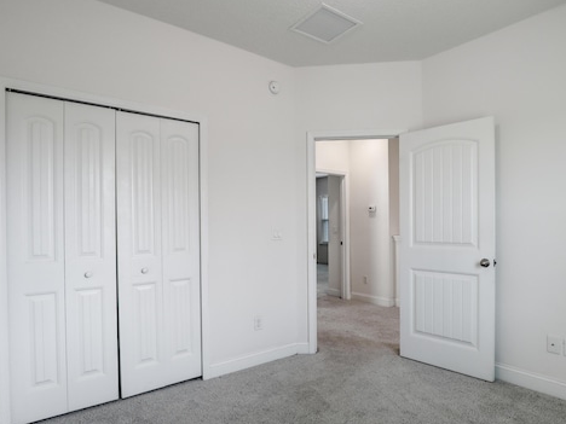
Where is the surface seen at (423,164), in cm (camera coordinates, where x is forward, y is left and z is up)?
(307, -121, 40)

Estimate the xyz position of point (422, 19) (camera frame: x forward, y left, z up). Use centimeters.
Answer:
(265, -102, 139)

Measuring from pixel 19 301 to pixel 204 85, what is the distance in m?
1.95

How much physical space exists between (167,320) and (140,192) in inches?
37.8

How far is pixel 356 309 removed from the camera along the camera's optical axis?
5010 millimetres

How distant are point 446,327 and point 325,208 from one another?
7.97m

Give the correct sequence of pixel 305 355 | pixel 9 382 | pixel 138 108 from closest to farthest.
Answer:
pixel 9 382 < pixel 138 108 < pixel 305 355

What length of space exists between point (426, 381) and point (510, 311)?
0.84m

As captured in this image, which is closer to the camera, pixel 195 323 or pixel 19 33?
pixel 19 33

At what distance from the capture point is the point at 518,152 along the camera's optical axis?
2.66 metres

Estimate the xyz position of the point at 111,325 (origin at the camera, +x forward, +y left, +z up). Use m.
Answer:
(2.55, 1.15, -0.77)

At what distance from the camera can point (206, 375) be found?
2.86 metres

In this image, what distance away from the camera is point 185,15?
8.84 ft

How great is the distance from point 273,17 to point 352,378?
2.75 metres

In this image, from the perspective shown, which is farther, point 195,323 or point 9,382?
point 195,323

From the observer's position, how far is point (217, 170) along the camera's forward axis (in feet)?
9.92

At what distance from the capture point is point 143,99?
107 inches

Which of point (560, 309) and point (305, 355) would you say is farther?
point (305, 355)

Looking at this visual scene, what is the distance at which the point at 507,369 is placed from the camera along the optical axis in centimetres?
266

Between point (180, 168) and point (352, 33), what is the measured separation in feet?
5.52

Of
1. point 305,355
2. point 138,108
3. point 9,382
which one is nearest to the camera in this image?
point 9,382

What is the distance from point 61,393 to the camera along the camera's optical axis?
235 centimetres

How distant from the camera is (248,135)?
3.21m
